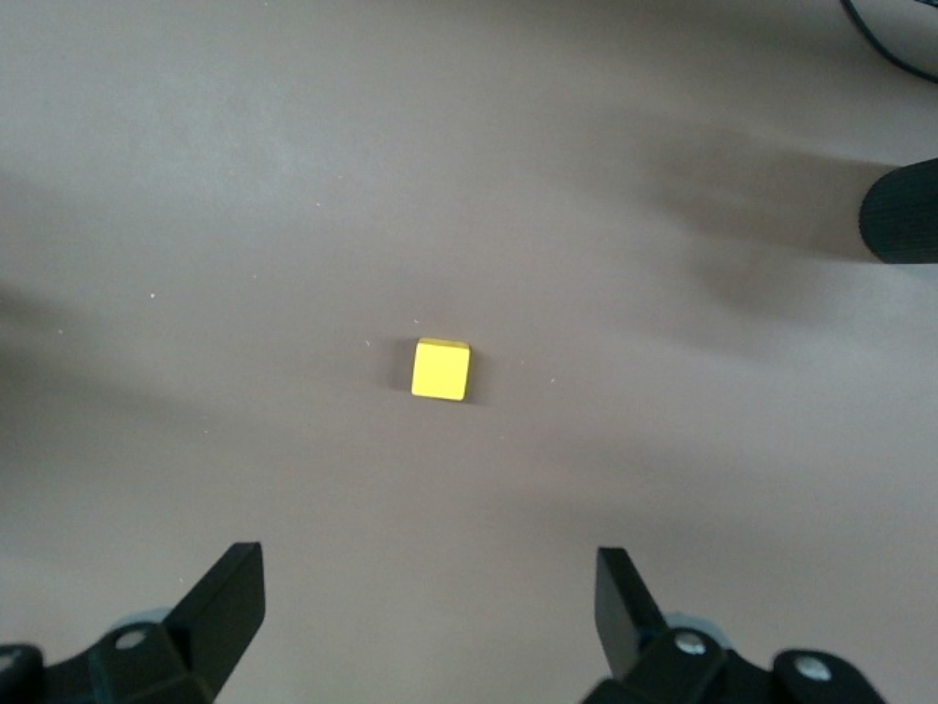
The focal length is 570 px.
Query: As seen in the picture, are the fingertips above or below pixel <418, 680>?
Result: The fingertips appear above pixel <418, 680> in the picture.
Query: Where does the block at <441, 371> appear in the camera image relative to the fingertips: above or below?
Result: In the camera image, the block at <441, 371> is above the fingertips.
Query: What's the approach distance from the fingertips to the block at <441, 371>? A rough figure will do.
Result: About 37cm, forward only.
